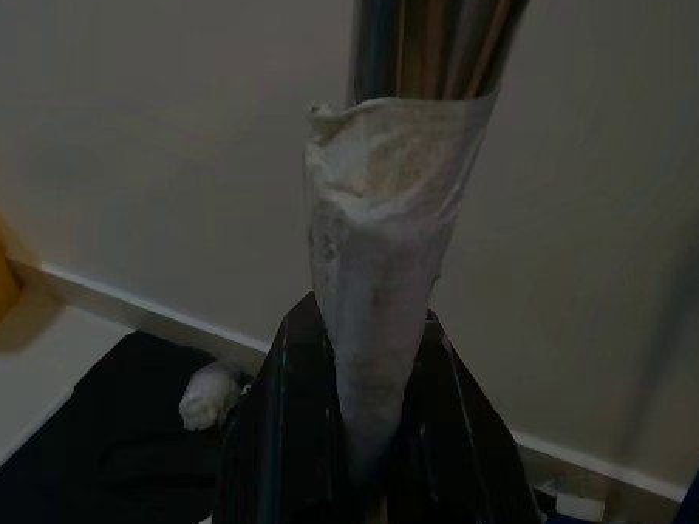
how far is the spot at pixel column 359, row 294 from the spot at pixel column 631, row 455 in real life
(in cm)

74.3

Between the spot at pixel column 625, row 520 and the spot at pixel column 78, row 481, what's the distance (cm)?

70.8

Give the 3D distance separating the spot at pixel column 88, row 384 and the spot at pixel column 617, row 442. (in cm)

74.9

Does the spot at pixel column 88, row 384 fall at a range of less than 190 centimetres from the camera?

Yes

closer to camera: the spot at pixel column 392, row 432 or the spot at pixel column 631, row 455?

spot at pixel column 392, row 432

